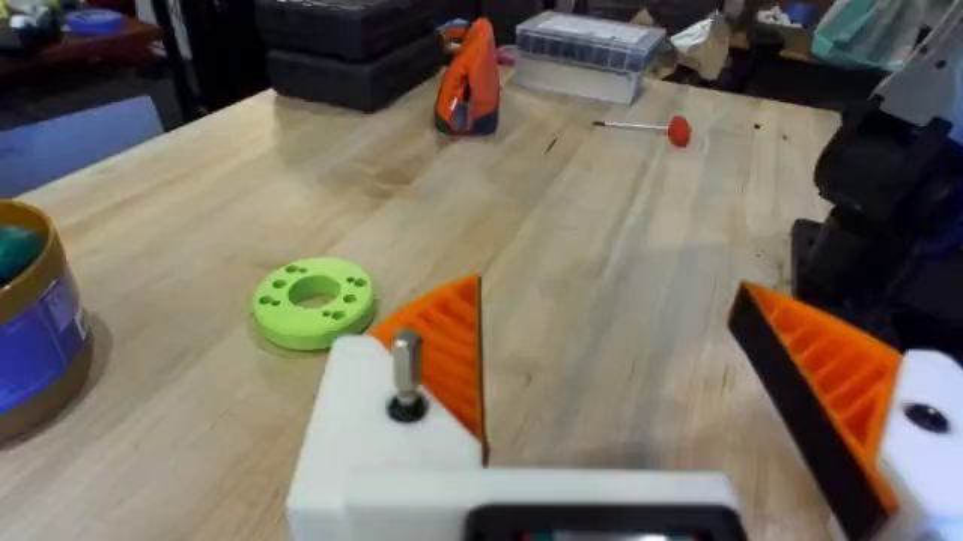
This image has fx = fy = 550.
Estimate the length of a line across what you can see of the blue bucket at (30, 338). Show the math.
Actual size ~ 12.2 cm
Edges: (46, 217), (46, 421)
Size in pixels = 421 - 217 = 204 px
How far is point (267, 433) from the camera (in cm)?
33.1
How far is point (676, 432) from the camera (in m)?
0.345
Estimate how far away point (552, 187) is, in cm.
59.5
